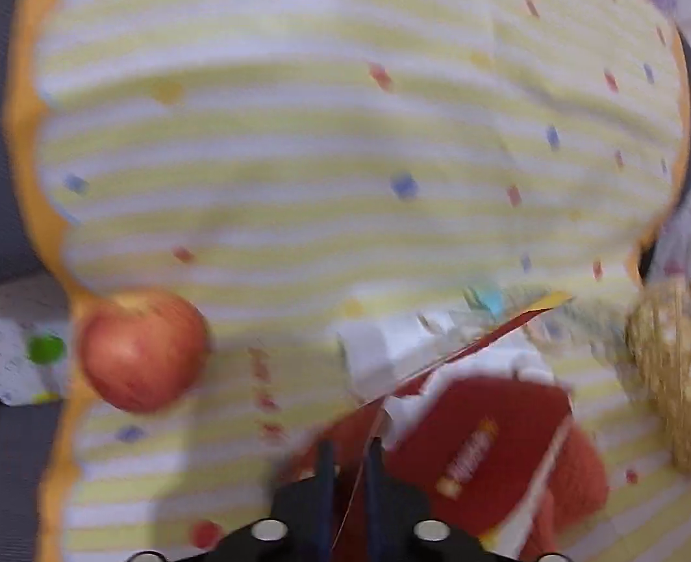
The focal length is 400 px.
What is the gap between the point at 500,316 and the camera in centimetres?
29.7

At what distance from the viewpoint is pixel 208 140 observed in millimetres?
195

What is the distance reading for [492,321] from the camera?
0.976ft

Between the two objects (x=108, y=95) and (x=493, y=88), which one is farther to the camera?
(x=493, y=88)

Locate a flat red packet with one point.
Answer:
(480,450)

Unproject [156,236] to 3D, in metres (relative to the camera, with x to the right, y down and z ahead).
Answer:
(-0.110, -0.030, 0.217)

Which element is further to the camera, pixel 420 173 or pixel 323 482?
pixel 420 173

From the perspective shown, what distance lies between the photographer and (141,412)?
20.1 centimetres

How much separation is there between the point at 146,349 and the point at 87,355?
3.6 centimetres

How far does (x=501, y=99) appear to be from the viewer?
23.8 centimetres

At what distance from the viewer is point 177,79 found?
0.176 meters

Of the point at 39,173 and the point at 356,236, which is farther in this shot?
the point at 356,236

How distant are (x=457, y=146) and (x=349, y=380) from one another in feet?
0.543

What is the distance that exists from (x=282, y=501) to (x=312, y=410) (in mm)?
135

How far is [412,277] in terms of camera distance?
296 mm

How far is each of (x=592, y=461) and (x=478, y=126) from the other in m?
0.209

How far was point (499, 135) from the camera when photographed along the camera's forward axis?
0.821ft

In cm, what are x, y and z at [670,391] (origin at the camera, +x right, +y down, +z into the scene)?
(22.6, 6.4, 20.2)

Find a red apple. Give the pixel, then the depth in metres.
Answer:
(143, 349), 0.188 metres
